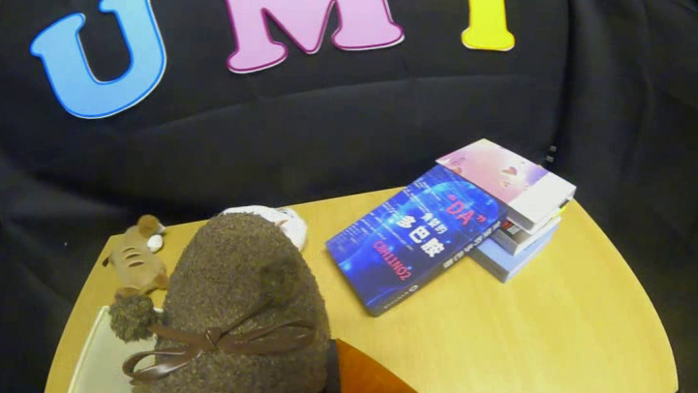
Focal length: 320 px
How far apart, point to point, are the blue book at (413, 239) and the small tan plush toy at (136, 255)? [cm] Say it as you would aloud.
fifty-four centimetres

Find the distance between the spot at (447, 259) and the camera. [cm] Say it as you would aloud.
forty-three centimetres

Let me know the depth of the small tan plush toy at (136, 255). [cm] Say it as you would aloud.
fifty-three centimetres

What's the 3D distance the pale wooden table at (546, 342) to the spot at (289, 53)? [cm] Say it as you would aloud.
seventy-one centimetres

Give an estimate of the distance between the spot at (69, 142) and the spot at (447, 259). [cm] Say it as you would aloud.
eighty-seven centimetres

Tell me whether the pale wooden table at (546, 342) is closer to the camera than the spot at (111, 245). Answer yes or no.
yes

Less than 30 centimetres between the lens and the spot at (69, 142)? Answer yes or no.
no

